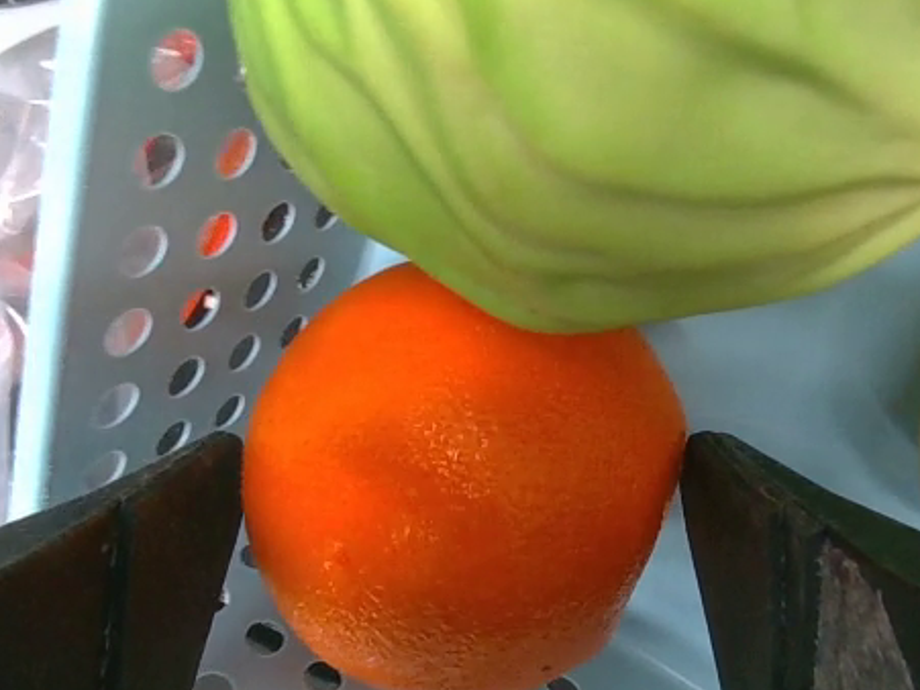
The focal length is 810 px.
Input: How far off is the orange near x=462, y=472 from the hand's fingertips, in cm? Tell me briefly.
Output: Looks like 3.9 cm.
